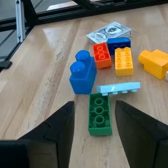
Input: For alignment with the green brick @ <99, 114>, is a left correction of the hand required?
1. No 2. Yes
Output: 1
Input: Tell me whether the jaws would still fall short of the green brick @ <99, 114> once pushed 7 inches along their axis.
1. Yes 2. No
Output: 2
